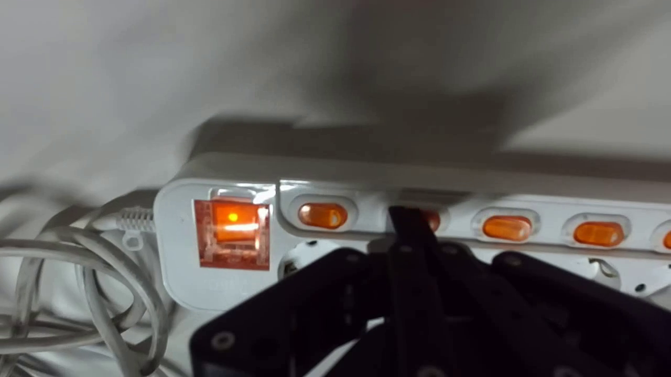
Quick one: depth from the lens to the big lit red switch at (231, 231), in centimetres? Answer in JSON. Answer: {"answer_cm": 17.0}
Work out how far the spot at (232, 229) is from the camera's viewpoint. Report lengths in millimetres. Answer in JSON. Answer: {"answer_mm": 170}
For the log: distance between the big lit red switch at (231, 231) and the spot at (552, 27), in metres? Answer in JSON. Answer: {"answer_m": 0.171}
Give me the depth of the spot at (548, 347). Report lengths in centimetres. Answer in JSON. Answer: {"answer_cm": 7.6}
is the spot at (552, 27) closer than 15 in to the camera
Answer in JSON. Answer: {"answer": true}
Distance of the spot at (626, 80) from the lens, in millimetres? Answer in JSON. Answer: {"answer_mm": 183}
